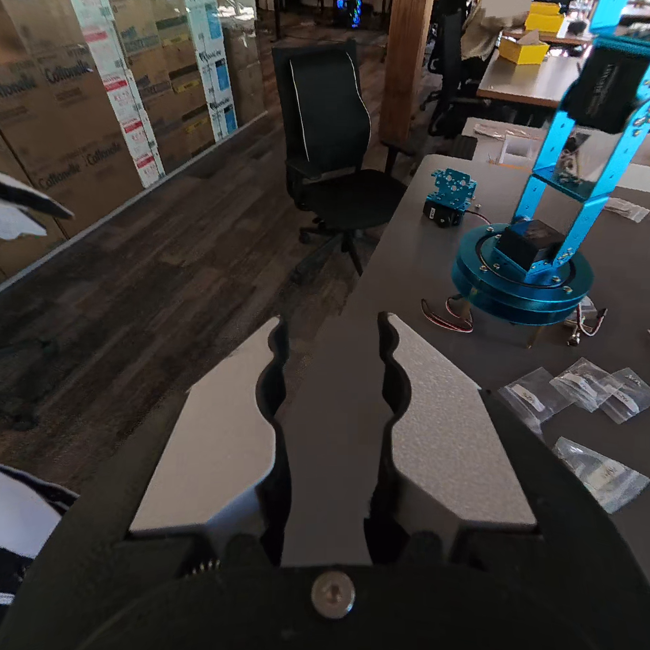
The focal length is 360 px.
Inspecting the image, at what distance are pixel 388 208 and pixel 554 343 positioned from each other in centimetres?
152.4

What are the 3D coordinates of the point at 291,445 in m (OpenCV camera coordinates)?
(-0.026, 0.098, 0.281)

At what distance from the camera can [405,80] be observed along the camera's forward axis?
323.7 cm

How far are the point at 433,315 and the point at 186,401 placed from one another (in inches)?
12.91

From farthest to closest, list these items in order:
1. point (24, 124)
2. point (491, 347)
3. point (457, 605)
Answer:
1. point (24, 124)
2. point (491, 347)
3. point (457, 605)

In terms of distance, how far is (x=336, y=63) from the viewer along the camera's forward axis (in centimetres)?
175.1

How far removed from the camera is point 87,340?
69.77 inches

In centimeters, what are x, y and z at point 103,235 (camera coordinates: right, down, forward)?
(-141.8, -55.9, 240.7)

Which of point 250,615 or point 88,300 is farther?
point 88,300

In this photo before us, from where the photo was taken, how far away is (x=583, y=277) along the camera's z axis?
31.3cm

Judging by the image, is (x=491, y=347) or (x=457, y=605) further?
(x=491, y=347)

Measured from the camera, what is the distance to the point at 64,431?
1.433 m

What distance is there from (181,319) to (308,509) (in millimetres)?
1782

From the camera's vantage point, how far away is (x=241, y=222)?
2.529m

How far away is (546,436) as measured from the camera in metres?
0.284

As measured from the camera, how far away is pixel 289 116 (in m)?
1.744

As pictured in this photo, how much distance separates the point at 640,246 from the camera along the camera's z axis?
1.589 feet

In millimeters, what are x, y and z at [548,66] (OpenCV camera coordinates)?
(1562, -1780, 2535)

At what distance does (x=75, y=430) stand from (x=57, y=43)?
2.028 metres

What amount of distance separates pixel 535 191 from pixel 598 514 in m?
0.330

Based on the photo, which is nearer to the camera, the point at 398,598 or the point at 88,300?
the point at 398,598

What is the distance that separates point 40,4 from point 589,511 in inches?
112.19

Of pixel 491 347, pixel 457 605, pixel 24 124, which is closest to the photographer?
pixel 457 605
